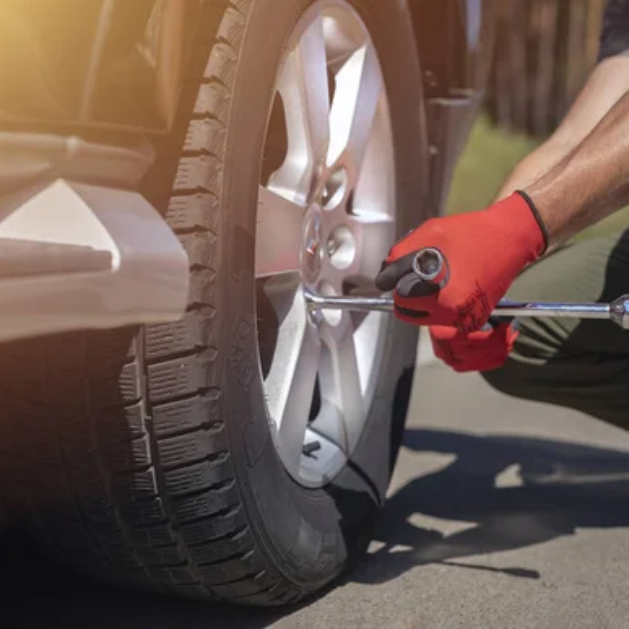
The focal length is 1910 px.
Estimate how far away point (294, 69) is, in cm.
165.1
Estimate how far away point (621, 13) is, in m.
2.03
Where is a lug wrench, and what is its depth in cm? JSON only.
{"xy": [506, 307], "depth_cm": 167.3}
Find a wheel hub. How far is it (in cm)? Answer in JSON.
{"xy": [324, 238], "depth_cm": 176.7}
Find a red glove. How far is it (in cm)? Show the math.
Position in the image: (465, 264)
Opposite edges: (395, 311), (540, 218)
Apparent size = √((540 − 395)² + (311 − 218)²) = 172 px
True size ≈ 14.6 cm
Depth = focal length × true size ÷ apparent size = 1910 × 14.6 ÷ 172 = 162.1 cm
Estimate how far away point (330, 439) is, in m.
1.78
